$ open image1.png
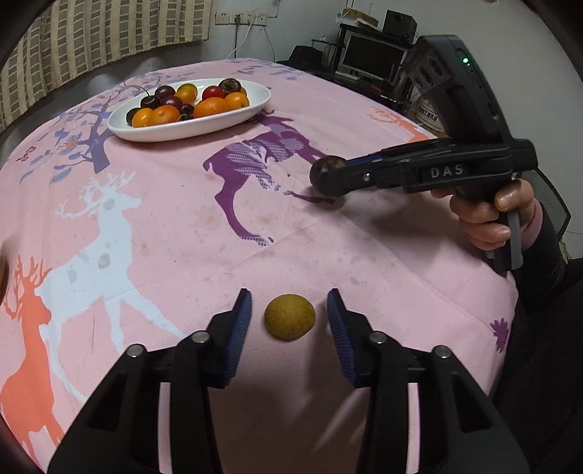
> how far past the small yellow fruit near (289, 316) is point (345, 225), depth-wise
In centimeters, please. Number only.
7.1
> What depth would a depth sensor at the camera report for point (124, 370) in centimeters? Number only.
5.3
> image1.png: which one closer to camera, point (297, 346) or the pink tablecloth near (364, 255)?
point (297, 346)
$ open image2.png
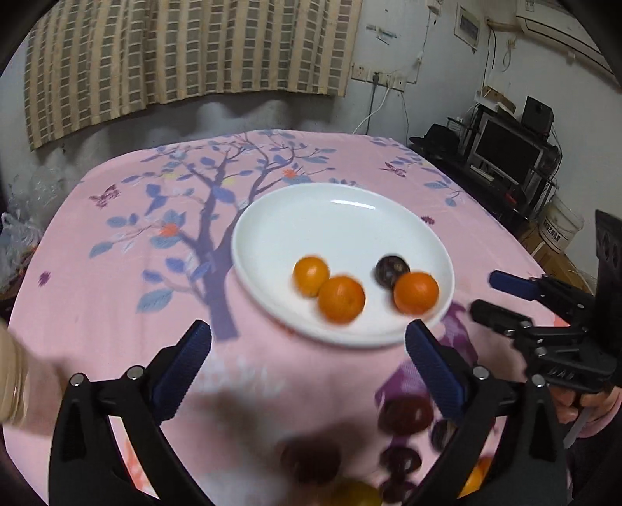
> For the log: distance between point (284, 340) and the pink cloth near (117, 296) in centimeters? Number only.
18.8
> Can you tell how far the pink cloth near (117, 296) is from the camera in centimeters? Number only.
19.5
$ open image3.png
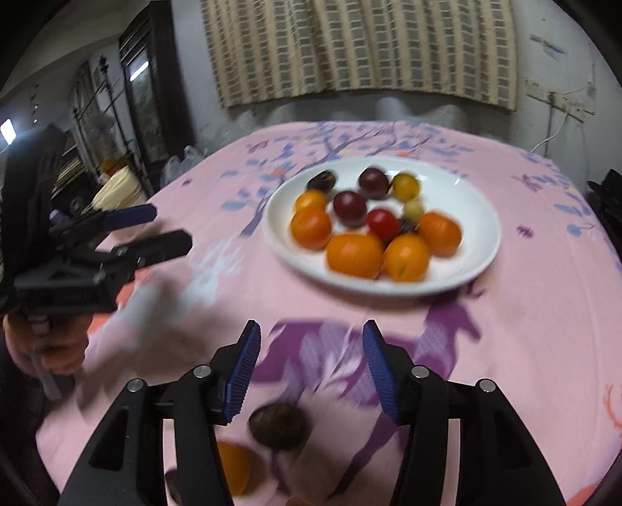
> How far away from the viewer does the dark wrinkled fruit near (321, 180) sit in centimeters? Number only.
27.6
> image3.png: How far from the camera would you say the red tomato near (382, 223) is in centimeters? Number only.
18.1
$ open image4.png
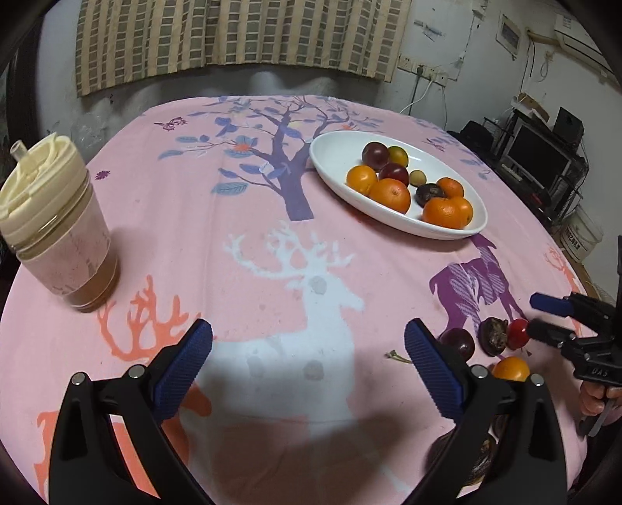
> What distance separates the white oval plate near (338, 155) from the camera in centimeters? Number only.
32.1
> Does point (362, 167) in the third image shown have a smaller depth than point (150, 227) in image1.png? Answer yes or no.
No.
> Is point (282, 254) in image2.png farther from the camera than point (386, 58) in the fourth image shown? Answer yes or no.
No.
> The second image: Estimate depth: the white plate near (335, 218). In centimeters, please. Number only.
32.7
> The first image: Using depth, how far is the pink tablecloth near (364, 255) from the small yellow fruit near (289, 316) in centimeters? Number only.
8.3
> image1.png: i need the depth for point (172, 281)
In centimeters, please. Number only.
13.1
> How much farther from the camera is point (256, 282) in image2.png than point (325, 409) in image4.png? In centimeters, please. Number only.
9.6
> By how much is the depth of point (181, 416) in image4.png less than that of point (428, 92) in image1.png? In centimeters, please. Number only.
2.9
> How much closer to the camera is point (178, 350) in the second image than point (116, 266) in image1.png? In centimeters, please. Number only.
4.7
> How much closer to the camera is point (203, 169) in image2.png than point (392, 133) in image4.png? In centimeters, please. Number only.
9.8
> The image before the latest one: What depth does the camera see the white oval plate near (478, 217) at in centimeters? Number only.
21.9
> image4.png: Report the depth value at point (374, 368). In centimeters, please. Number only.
14.3
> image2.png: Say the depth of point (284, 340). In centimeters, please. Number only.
19.9
